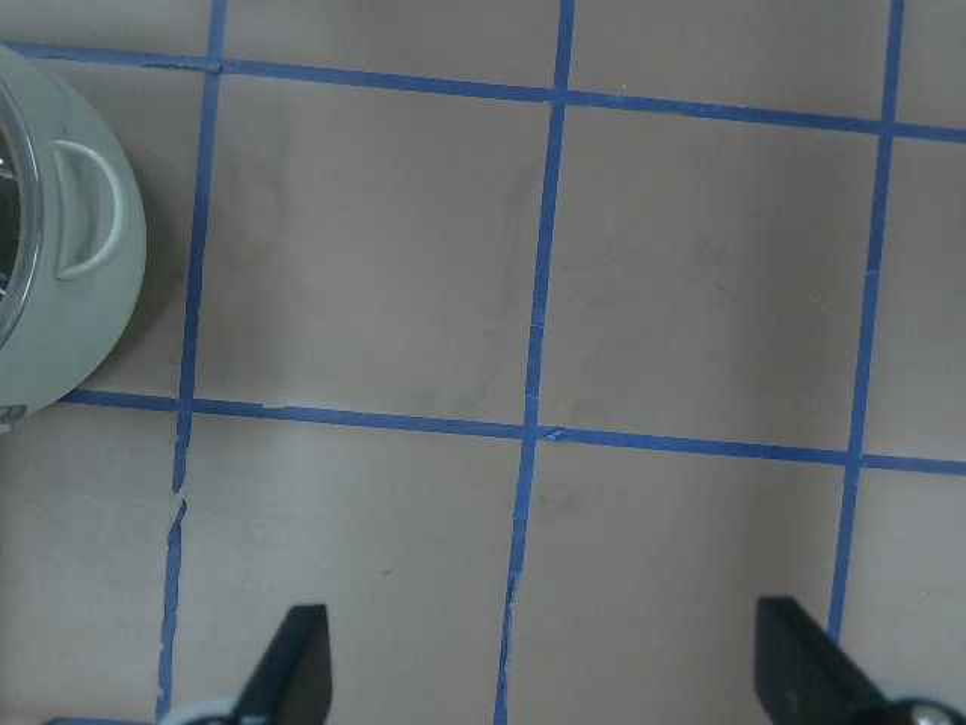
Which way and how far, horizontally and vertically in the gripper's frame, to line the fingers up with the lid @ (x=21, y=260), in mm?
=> 257 mm left, then 91 mm up
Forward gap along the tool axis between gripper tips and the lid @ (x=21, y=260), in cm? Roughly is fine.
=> 21 cm
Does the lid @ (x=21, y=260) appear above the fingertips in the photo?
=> yes
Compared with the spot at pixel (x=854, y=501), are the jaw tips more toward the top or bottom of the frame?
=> bottom
